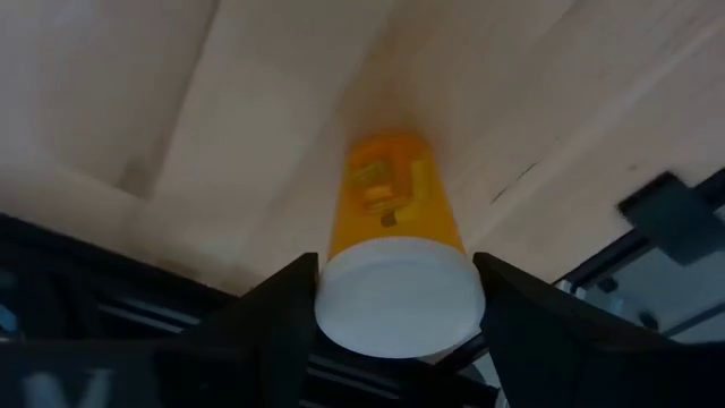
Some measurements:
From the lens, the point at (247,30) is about 0.12 metres away.
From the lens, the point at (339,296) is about 0.09 metres away.
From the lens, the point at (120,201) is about 0.16 metres away.
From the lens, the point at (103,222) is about 0.17 metres away.
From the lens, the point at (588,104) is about 0.14 metres away.
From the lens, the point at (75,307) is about 0.16 metres away.
